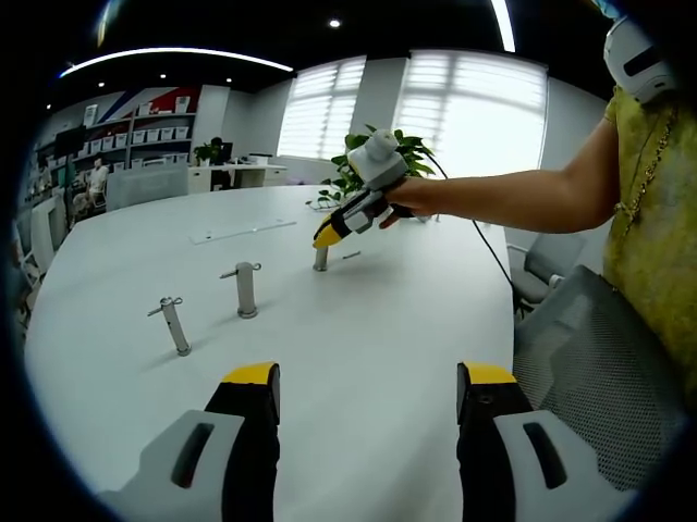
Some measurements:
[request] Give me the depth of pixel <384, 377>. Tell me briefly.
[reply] The camera is 0.207 m from pixel <384, 377>.
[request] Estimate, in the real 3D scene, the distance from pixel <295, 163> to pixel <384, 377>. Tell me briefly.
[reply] Roughly 3.870 m.
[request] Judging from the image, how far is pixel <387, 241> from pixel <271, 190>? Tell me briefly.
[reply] approx 0.727 m
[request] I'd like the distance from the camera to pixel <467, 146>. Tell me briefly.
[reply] Roughly 2.004 m from the viewpoint.
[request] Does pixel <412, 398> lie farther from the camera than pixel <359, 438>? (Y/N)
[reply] Y.
